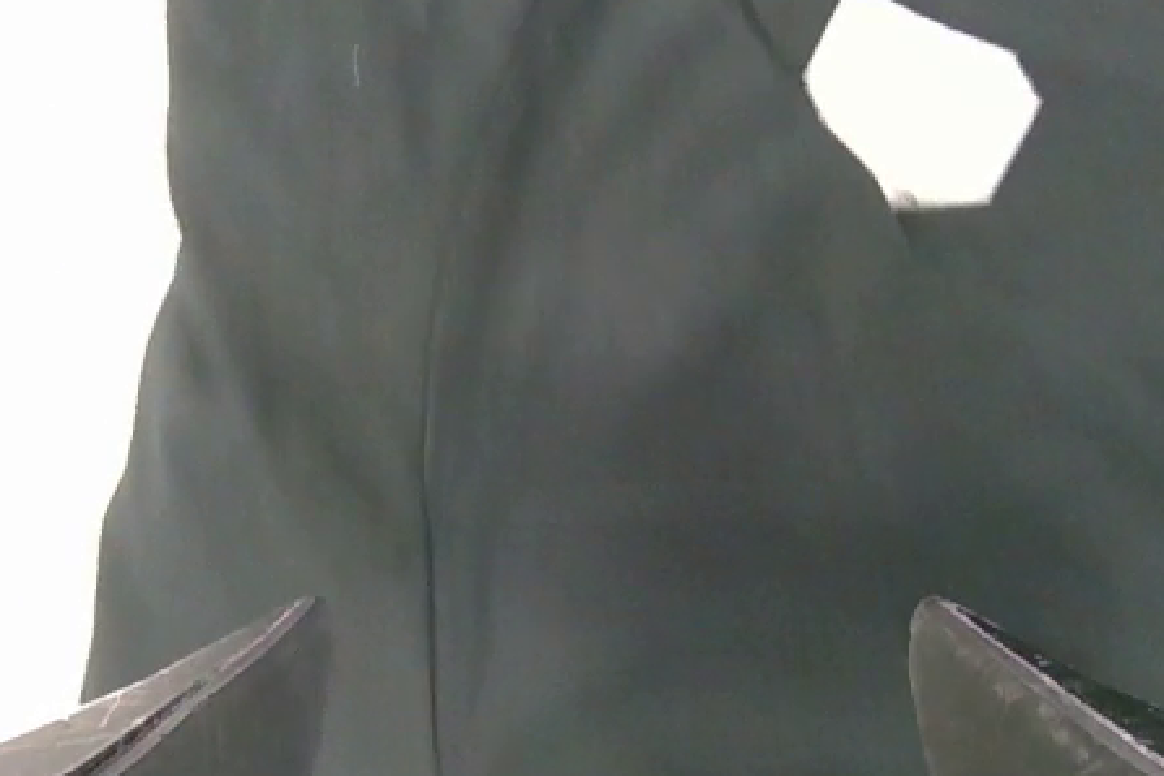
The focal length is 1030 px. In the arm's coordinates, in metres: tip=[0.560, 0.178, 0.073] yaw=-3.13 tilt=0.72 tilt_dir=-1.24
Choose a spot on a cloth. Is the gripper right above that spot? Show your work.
Cloth: pixel (634, 378)
Spot straight below the gripper: (693, 539)
Error right in the picture ≈ -0.012 m
Error up in the picture ≈ 0.031 m
Picture right, in the arm's axes = (cos(yaw), sin(yaw)) = (cos(-3.13), sin(-3.13)) = (-1.000, -0.012)
Picture up, in the arm's axes = (-sin(yaw), cos(yaw)) = (0.012, -1.000)
Move = error right × picture right + error up × picture up = -0.012 × (-1.000, -0.012) + 0.031 × (0.012, -1.000) = (0.012, -0.031) m
Goal = tip + move = (0.560, 0.178) + (0.012, -0.031) = (0.572, 0.147) m
Length of the move = √(0.012² + (-0.031)²) = 0.033 m
Lined up (within 0.02 m)? 0.033 ≥ 0.02, so no
